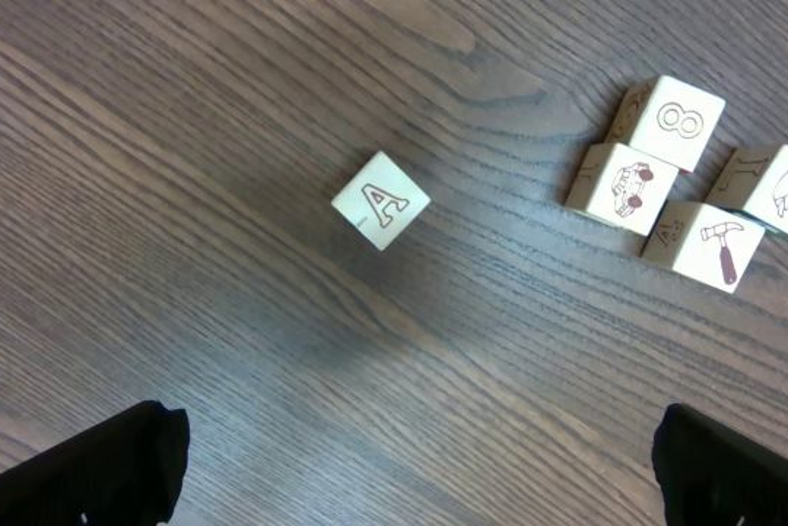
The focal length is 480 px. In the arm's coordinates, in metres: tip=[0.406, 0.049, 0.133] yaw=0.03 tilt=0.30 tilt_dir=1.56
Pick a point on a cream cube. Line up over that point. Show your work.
Cream cube: pixel (623, 183)
Spot straight below the gripper: (397, 290)
Offset right in the picture ≈ 0.092 m
Offset up in the picture ≈ 0.052 m
Picture right, in the arm's axes = (cos(yaw), sin(yaw)) = (cos(0.03), sin(0.03)) = (1.000, 0.030)
Picture up, in the arm's axes = (-sin(yaw), cos(yaw)) = (-0.030, 1.000)
Move = offset right · picture right + offset up · picture up = 0.092 · (1.000, 0.030) + 0.052 · (-0.030, 1.000) = (0.090, 0.055) m
Goal = tip + move = (0.406, 0.049) + (0.090, 0.055) = (0.496, 0.104) m
Distance to move = √(0.090² + 0.055²) = 0.105 m
Lined up before the move (within 0.02 m)? 0.105 ≥ 0.02, so no
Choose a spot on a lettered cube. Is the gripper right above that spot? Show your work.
Lettered cube: pixel (775, 184)
Spot straight below the gripper: (397, 290)
Offset right in the picture ≈ 0.156 m
Offset up in the picture ≈ 0.052 m
Picture right, in the arm's axes = (cos(yaw), sin(yaw)) = (cos(0.03), sin(0.03)) = (1.000, 0.030)
Picture up, in the arm's axes = (-sin(yaw), cos(yaw)) = (-0.030, 1.000)
Move = offset right · picture right + offset up · picture up = 0.156 · (1.000, 0.030) + 0.052 · (-0.030, 1.000) = (0.154, 0.057) m
Goal = tip + move = (0.406, 0.049) + (0.154, 0.057) = (0.560, 0.106) m
Distance to move = √(0.154² + 0.057²) = 0.164 m
Lined up (within 0.02 m)? 0.164 ≥ 0.02, so no
